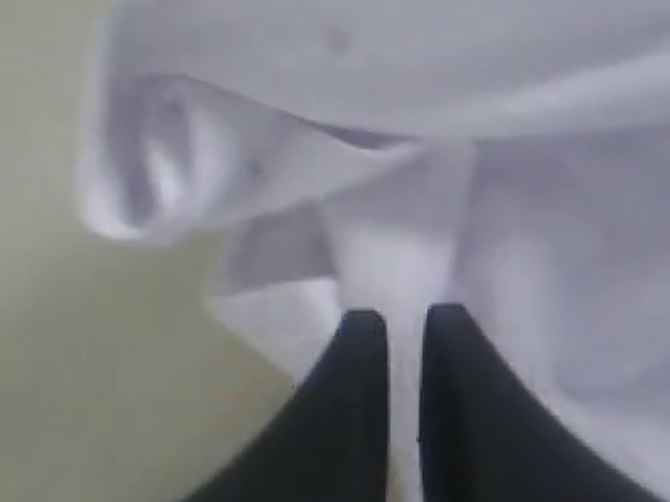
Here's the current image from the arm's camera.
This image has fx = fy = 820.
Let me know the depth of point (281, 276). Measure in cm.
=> 24.2 centimeters
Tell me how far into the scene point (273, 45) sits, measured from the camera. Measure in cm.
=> 24.5 centimeters
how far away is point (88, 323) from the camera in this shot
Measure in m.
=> 0.251 meters
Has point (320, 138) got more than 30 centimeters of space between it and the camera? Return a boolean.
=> false
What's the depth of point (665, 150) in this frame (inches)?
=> 8.9 inches
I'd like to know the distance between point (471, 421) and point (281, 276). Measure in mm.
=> 157 millimeters
